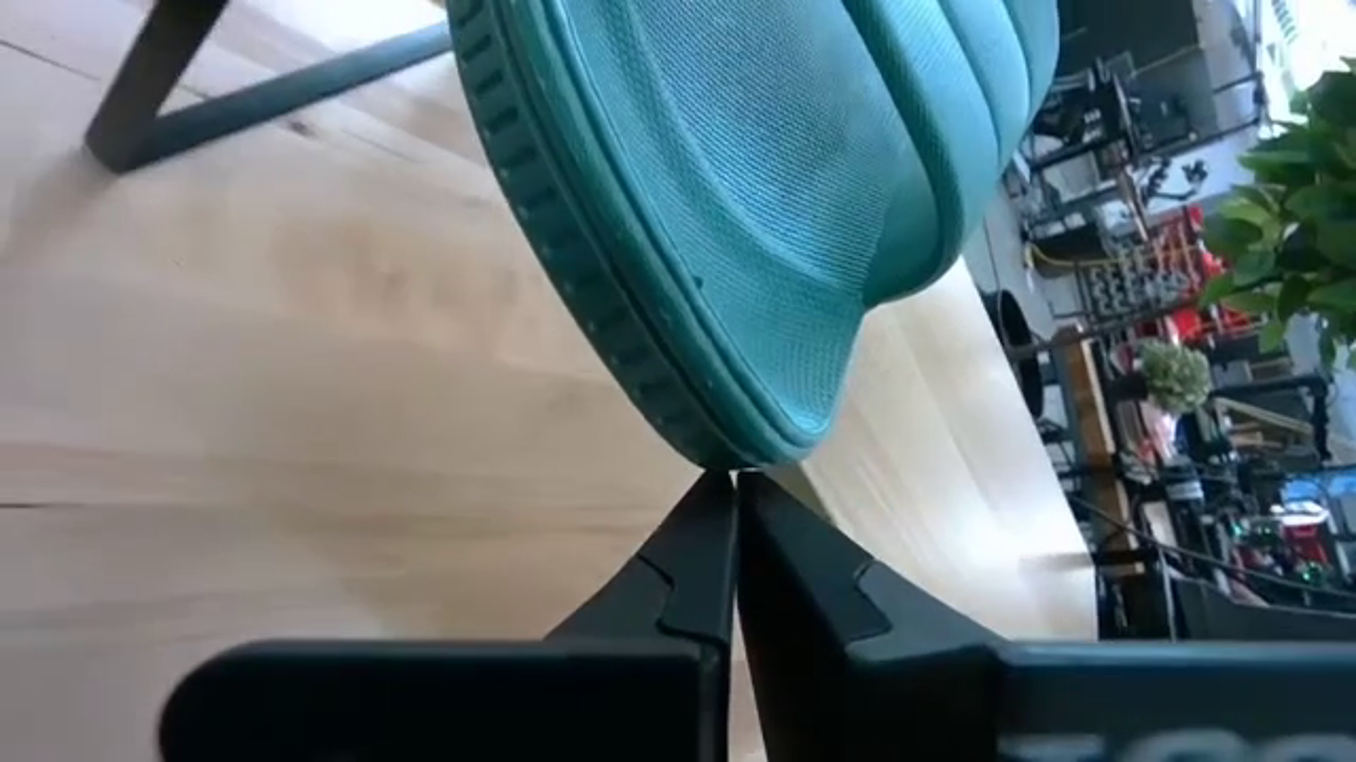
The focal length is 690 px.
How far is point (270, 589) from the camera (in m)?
0.203
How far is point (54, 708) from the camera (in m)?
0.162
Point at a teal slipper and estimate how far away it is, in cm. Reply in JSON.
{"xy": [751, 149], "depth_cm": 11.0}
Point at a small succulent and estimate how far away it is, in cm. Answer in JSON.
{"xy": [1174, 367], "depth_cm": 178.9}
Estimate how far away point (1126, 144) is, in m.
4.327
